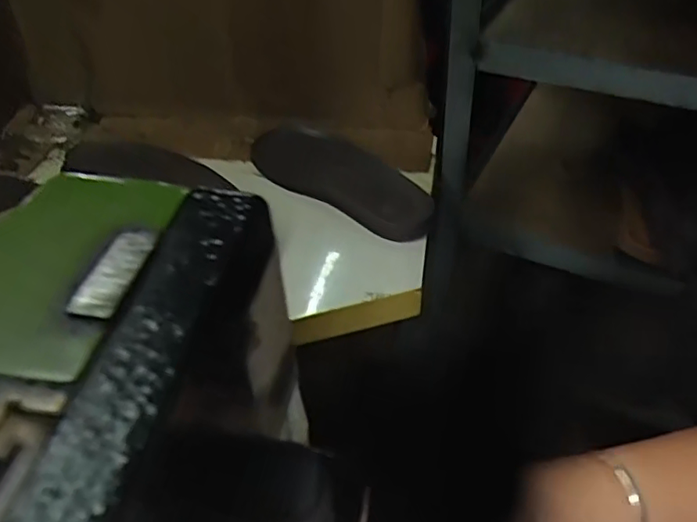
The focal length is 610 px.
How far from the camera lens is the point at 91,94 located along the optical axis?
0.79 metres

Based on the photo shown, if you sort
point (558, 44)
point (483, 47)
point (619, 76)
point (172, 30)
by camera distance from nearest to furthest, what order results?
1. point (619, 76)
2. point (483, 47)
3. point (172, 30)
4. point (558, 44)

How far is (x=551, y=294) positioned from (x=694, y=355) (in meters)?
0.18

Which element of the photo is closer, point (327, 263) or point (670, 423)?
point (327, 263)

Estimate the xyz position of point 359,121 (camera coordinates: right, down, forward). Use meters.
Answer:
(0.014, -0.179, 0.779)

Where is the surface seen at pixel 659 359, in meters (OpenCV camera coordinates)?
(0.374, 0.119, 0.727)

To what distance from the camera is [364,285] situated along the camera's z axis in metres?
0.57

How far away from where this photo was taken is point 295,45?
0.74 m

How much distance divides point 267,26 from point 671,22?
58.0 centimetres

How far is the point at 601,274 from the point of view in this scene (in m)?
0.71

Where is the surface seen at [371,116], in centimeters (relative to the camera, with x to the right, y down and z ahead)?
(2.9, -18.2, 76.9)

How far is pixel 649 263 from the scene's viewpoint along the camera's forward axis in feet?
2.24

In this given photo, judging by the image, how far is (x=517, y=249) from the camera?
0.76 meters

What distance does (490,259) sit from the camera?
0.76 meters

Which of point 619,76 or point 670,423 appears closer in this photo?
point 619,76

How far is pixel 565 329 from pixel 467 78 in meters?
0.33

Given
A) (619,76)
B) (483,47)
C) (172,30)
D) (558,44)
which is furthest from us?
(558,44)

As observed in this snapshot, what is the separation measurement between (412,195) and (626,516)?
367 mm

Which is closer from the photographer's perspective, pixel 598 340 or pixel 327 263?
pixel 327 263

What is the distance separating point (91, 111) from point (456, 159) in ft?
1.60

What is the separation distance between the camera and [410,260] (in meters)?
0.59

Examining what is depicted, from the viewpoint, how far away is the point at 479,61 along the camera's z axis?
0.61 m

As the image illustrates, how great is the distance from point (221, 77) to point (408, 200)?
1.001 feet
